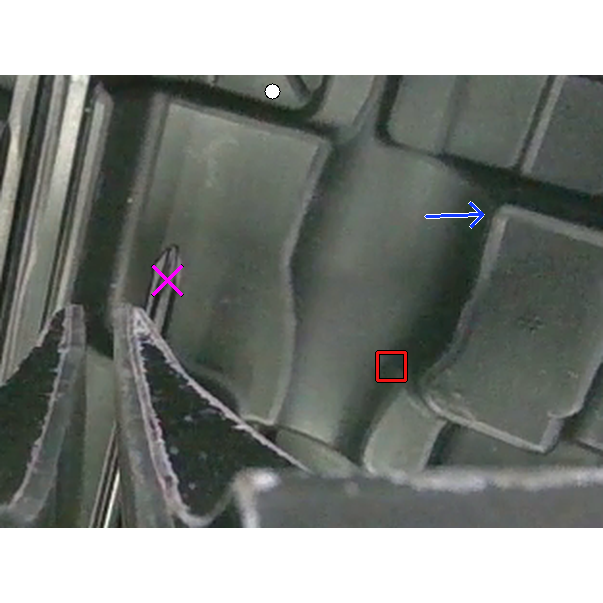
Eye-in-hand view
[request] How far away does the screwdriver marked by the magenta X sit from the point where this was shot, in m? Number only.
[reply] 0.157
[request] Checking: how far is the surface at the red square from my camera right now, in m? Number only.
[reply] 0.155
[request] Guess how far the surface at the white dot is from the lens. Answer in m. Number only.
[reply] 0.154
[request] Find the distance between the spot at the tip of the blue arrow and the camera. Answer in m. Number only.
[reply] 0.149
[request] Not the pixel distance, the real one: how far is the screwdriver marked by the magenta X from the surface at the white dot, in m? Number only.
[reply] 0.040
